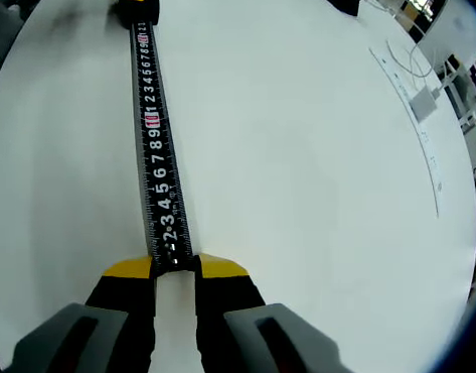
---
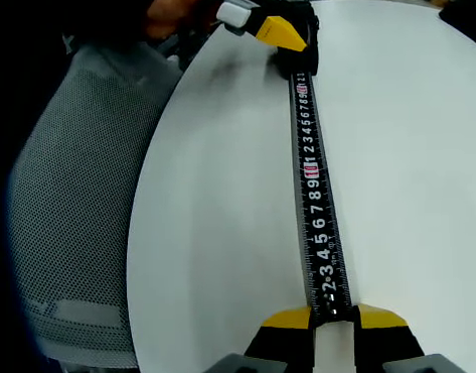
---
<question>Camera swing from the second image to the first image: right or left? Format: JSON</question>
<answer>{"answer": "right"}</answer>
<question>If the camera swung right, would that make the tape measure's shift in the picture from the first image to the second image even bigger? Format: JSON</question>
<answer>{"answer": "no"}</answer>
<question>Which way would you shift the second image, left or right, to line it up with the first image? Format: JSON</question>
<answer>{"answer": "left"}</answer>
